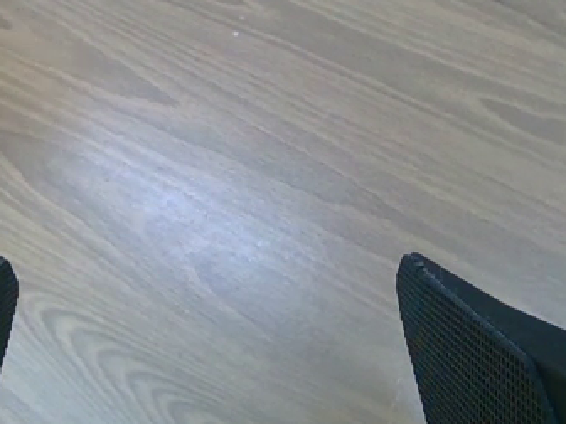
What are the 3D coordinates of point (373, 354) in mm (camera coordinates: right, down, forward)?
(41, 66, 315)

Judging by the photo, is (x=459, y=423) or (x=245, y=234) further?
(x=245, y=234)

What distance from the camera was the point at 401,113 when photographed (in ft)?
1.137

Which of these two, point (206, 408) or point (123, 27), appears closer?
point (206, 408)

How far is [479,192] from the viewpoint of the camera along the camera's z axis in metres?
0.328

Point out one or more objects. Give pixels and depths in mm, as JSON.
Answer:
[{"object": "table", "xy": [208, 265], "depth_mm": 341}]

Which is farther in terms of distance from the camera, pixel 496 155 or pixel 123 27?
pixel 123 27

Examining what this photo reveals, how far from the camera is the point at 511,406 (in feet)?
0.309

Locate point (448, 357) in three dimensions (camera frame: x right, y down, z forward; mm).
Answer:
(29, 25, 119)

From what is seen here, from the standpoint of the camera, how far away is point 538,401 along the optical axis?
8.6 cm

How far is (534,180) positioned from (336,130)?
10.0cm

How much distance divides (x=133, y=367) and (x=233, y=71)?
0.170m

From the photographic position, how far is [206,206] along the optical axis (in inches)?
13.79

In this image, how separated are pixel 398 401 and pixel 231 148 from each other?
0.500 feet

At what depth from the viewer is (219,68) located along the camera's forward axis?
0.373m

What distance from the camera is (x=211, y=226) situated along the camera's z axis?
1.137 ft

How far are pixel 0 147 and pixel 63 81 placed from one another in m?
0.055

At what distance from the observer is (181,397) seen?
0.323 metres
